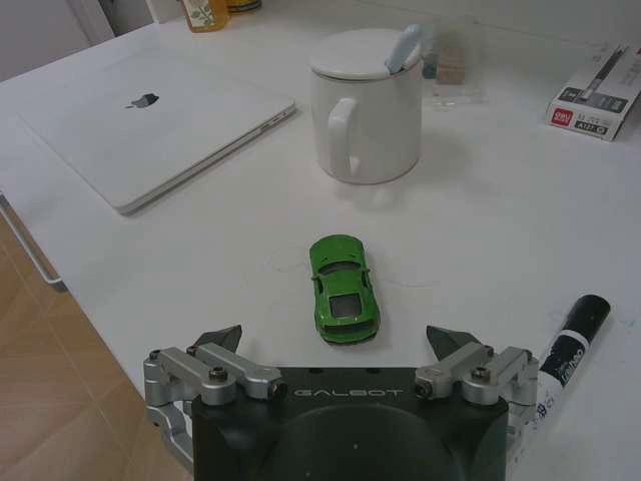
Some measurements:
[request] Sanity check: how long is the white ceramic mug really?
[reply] 4.8 in
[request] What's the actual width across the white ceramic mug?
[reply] 3.4 in
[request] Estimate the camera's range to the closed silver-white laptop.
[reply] 16.2 in
